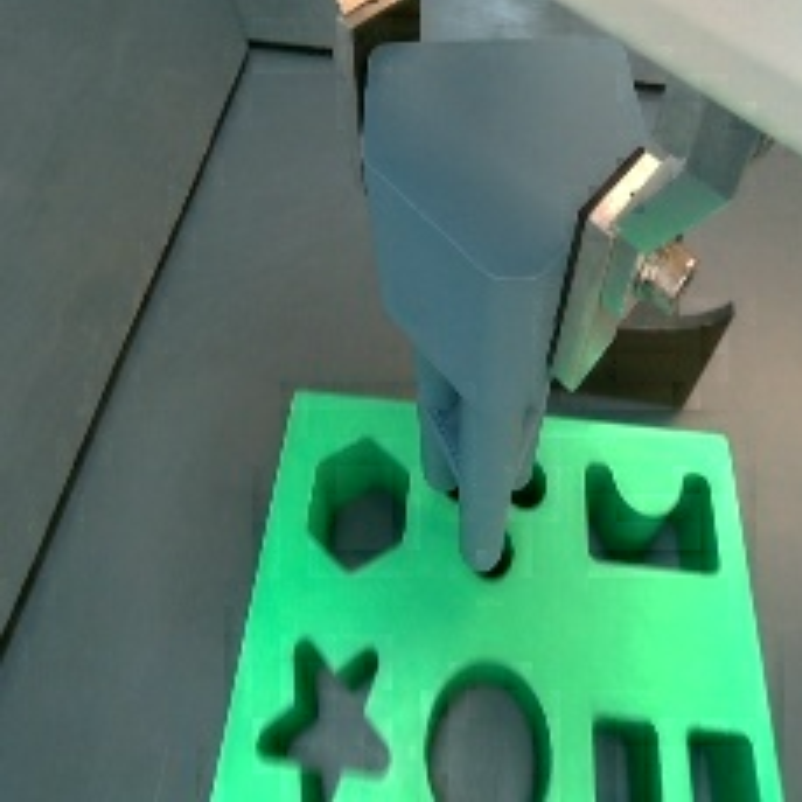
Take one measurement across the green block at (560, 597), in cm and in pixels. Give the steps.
Physical size ≈ 22.6 cm
Edge pixels: (253, 597), (747, 597)
Apparent size = 747 - 253 = 494 px
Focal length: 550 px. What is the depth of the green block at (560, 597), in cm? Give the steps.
Distance from the camera = focal length * physical size / apparent size = 550 * 22.6 / 494 = 25.2 cm
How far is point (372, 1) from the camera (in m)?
0.142
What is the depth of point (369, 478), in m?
0.308
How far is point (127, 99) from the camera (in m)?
0.377
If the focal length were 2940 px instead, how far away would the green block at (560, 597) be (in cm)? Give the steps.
Distance from the camera = focal length * physical size / apparent size = 2940 * 22.6 / 494 = 134.5 cm
